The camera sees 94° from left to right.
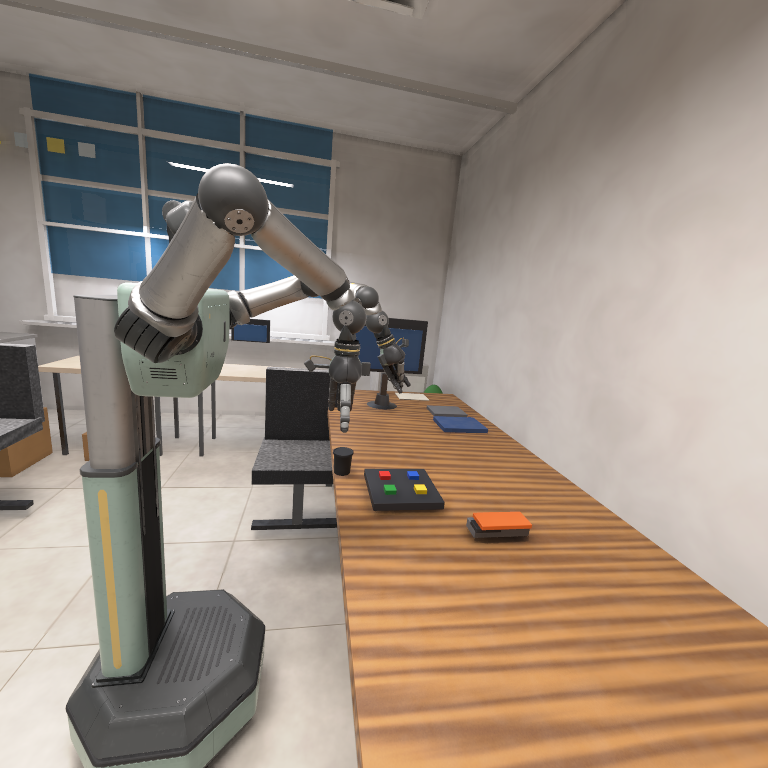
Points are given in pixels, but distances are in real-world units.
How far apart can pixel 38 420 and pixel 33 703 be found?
158.7cm

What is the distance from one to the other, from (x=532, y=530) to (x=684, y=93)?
1.871 meters

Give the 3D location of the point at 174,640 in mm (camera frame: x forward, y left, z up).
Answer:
(1197, 699, -856)

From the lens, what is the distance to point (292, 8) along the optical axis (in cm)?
206.1

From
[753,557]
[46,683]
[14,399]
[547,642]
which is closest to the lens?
[547,642]

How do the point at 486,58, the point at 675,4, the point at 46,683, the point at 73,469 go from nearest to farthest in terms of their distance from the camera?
the point at 46,683 → the point at 675,4 → the point at 486,58 → the point at 73,469

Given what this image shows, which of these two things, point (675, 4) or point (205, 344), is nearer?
point (205, 344)

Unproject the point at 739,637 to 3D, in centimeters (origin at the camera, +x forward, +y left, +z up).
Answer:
(82.2, -81.6, -58.2)

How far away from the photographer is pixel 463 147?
11.935ft

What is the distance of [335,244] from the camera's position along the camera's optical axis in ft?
12.567

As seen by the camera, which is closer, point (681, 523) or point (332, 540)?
point (681, 523)

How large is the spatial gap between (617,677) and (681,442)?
108.2 cm

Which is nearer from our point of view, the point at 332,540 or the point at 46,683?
the point at 46,683

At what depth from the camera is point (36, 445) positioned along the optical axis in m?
2.674

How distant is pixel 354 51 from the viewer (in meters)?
2.372

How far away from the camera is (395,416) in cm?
216.1

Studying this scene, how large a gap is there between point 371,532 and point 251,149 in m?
3.765

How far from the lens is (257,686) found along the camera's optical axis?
1.207 m

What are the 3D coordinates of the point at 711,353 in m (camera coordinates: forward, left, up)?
(1.336, -1.220, 0.114)

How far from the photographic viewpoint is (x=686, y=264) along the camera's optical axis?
4.732 feet

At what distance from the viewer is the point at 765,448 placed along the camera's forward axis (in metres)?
1.164

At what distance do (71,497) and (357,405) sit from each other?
194.0 centimetres

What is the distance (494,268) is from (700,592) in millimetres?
2565
